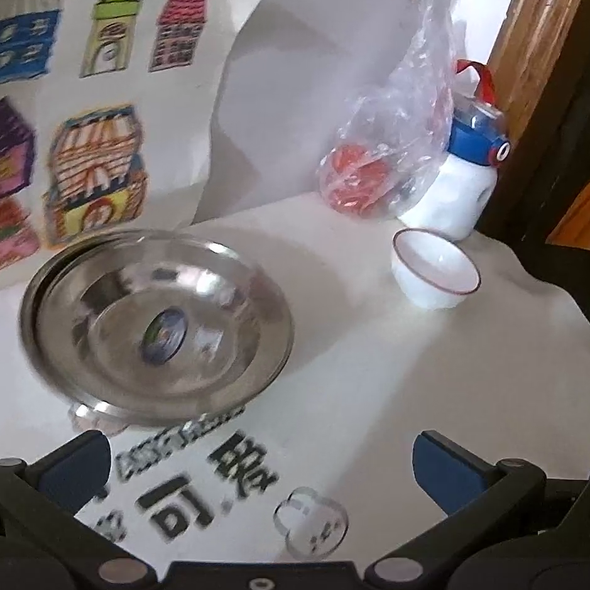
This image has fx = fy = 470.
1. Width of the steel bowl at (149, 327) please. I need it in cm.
16.5
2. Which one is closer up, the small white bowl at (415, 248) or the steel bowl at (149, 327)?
steel bowl
